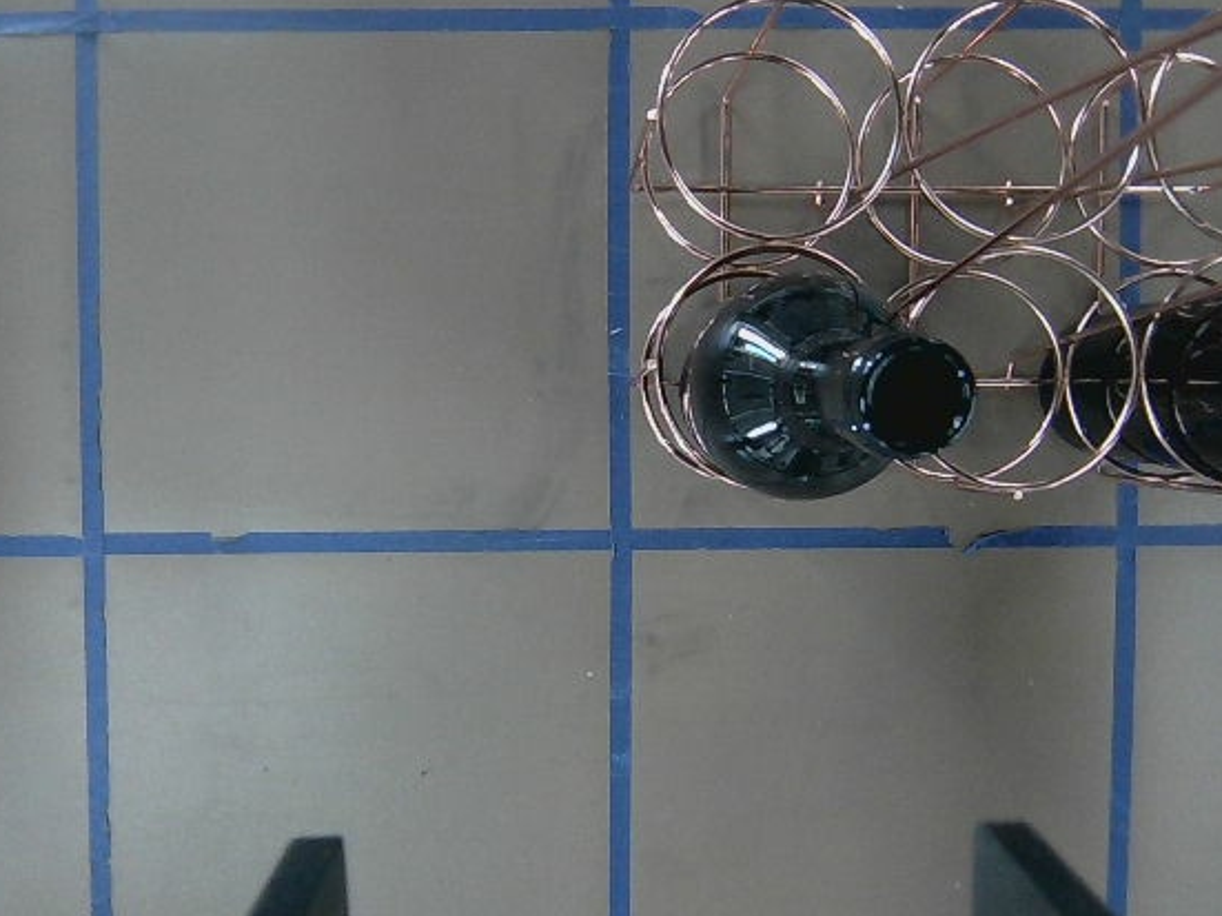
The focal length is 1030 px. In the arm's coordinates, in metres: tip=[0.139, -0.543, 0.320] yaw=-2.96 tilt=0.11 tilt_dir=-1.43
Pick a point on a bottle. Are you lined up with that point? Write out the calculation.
Bottle: at (810, 389)
Going straight down, the gripper lands at: (602, 605)
Gap right in the image ≈ 0.052 m
Gap up in the image ≈ 0.082 m
Image right, in the arm's axes = (cos(yaw), sin(yaw)) = (cos(-2.96), sin(-2.96)) = (-0.984, -0.181)
Image up, in the arm's axes = (-sin(yaw), cos(yaw)) = (0.181, -0.984)
Move = gap right × image right + gap up × image up = 0.052 × (-0.984, -0.181) + 0.082 × (0.181, -0.984) = (-0.036, -0.090) m
Target = tip + move = (0.139, -0.543) + (-0.036, -0.090) = (0.103, -0.633) m
Length of the move = √((-0.036)² + (-0.090)²) = 0.097 m
Lined up (within 0.02 m)? 0.097 ≥ 0.02, so no
